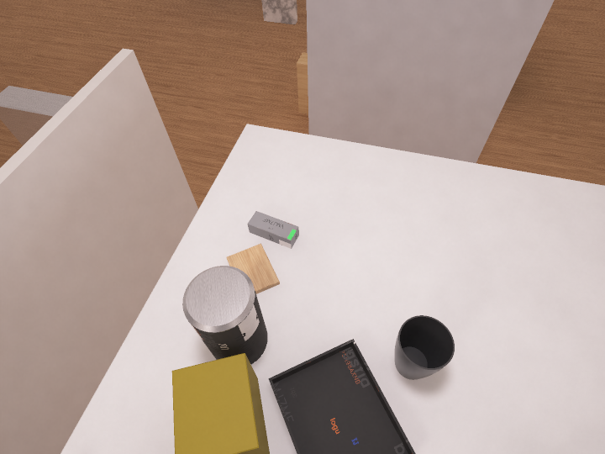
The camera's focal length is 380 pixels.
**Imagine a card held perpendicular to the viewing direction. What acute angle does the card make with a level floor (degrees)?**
35 deg

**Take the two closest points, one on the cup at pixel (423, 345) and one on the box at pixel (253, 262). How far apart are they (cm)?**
16 cm

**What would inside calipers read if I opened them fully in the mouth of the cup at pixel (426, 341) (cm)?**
5 cm

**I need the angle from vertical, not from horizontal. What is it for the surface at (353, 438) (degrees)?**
90 deg

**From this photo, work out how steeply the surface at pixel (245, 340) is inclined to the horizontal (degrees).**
90 deg

